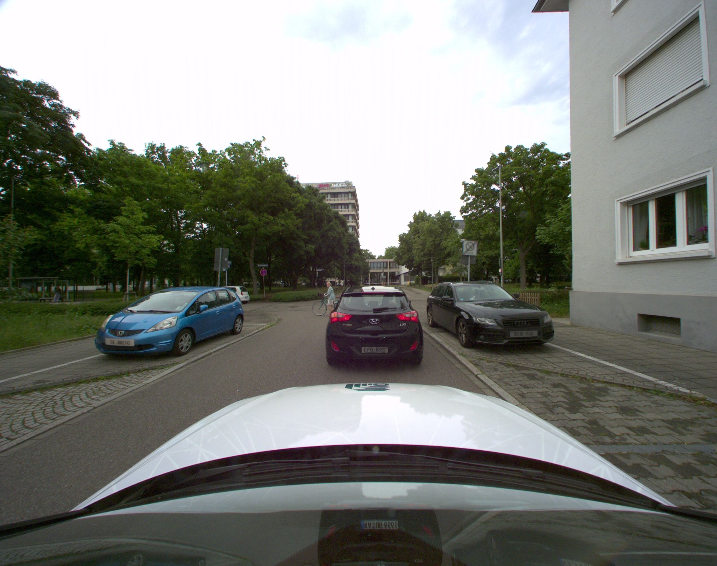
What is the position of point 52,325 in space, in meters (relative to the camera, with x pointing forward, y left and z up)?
(7.90, 9.14, -1.29)

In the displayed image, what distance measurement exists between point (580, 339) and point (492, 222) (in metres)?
18.6

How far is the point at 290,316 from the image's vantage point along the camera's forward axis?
518 inches

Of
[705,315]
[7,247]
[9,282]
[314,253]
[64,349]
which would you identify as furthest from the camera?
[314,253]

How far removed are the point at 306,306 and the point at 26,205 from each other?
1975 centimetres

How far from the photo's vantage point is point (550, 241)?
16.5 m

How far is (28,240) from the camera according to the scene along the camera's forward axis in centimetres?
755

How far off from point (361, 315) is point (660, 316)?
265 inches

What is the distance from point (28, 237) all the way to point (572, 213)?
619 inches

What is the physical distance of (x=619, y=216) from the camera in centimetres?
667

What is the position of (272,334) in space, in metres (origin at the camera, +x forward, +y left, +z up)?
(8.61, 2.91, -1.68)

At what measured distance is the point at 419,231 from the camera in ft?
148

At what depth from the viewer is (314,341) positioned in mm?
7275

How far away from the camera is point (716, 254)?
482 centimetres

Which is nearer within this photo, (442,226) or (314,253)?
(314,253)

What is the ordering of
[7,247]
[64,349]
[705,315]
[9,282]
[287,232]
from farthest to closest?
1. [287,232]
2. [9,282]
3. [7,247]
4. [64,349]
5. [705,315]

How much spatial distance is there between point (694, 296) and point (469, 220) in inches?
854

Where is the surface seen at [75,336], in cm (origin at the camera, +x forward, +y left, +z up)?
(755, 812, -152)

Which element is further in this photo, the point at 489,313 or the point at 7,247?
the point at 7,247

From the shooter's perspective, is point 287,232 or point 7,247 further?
point 287,232

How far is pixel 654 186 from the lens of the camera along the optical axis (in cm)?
582

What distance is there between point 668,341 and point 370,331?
624 cm

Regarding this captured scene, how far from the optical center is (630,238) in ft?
21.6
